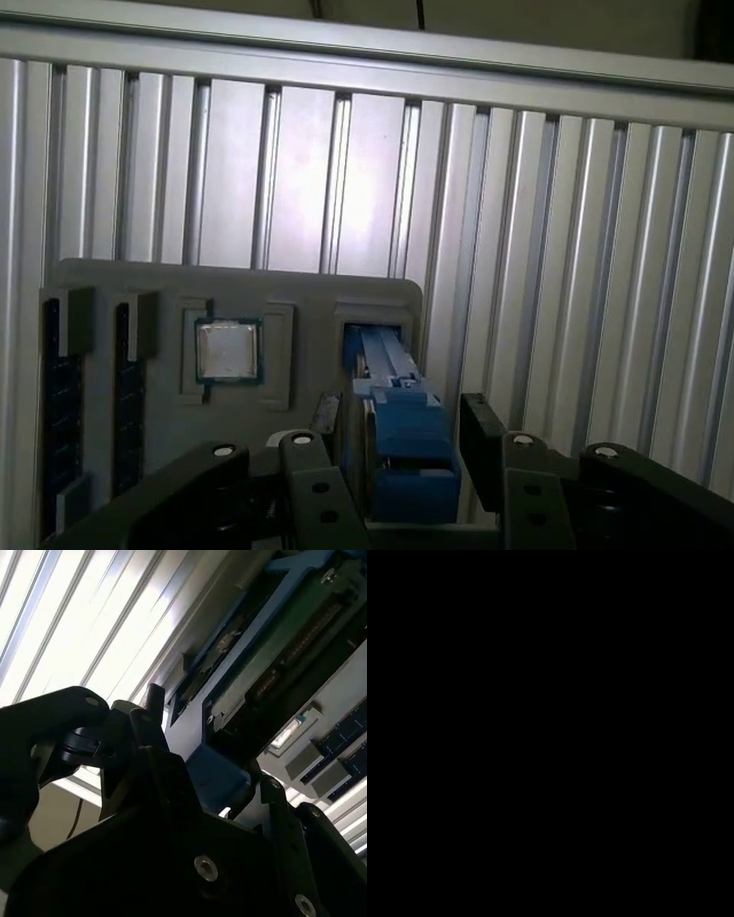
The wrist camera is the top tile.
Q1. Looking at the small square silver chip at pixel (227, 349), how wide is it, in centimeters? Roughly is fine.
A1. Somewhere near 3 centimeters.

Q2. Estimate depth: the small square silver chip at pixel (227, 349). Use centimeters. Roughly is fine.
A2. 24 centimeters.

